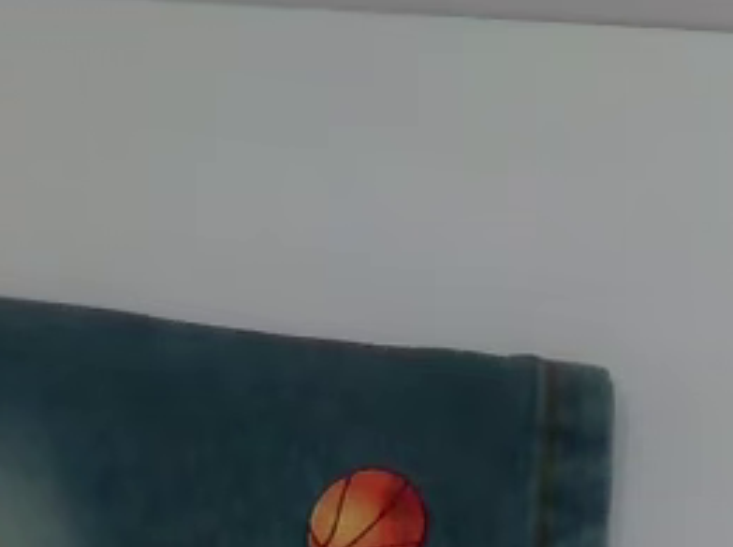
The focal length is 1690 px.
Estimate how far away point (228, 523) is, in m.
0.383
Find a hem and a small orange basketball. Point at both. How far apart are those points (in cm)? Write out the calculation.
Hem: at (571, 534), depth ~ 37.9 cm
Small orange basketball: at (372, 520), depth ~ 38.2 cm
Offset in the image plane ~ 4.5 cm
Depth offset = 38.2 - 37.9 = 0.3 cm
Total distance = sqrt(offset in the image plane**2 + depth offset**2) = sqrt(4.5**2 + 0.3**2) = 4.5 cm
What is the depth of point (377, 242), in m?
0.449
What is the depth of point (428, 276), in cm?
44.0
